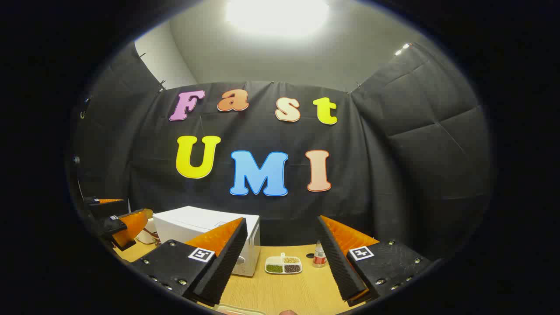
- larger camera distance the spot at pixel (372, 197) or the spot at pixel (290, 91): The spot at pixel (290, 91)
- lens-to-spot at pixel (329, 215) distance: 76.4 cm
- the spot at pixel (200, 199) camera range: 74.5 cm
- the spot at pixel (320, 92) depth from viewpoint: 100.2 cm
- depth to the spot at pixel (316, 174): 83.2 cm
